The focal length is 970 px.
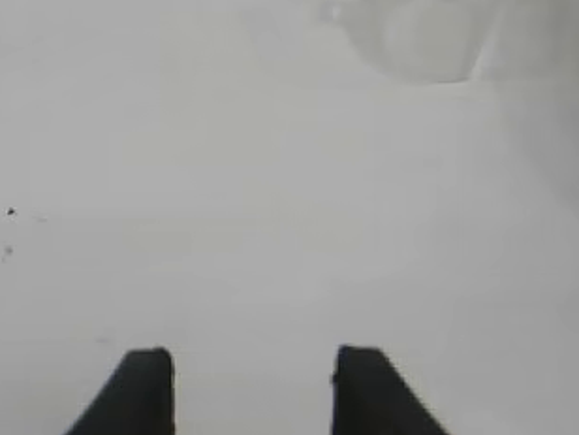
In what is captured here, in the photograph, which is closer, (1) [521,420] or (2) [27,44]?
(1) [521,420]

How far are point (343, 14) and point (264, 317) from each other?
0.579 ft

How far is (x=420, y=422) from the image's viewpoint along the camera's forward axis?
102mm

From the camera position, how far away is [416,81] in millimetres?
463

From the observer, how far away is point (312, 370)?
381 millimetres

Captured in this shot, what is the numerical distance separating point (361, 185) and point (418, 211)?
1.09 inches

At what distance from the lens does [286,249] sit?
1.348 feet

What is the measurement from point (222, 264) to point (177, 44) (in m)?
0.130

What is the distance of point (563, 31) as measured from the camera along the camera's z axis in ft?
1.582

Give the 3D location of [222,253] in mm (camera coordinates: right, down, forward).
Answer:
(-28, 15, 411)

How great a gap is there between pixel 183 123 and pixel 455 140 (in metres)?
0.125

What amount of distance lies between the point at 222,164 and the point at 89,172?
6.0 cm

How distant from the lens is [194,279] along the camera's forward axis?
1.322 feet

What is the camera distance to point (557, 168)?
0.434 metres

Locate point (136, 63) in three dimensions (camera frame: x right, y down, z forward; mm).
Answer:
(-75, -75, 471)

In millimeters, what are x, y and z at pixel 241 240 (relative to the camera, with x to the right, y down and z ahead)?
(-21, 10, 414)

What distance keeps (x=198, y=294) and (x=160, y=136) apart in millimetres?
86

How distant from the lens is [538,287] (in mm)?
400

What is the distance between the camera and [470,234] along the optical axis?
41.4 cm
